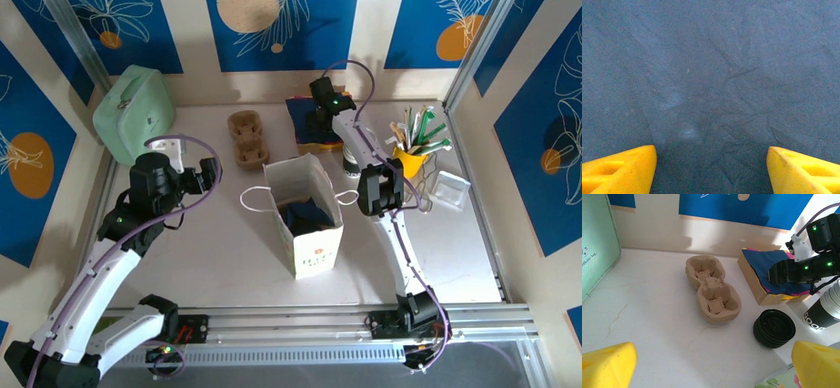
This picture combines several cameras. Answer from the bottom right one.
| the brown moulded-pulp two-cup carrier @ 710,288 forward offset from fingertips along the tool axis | 31 centimetres. |
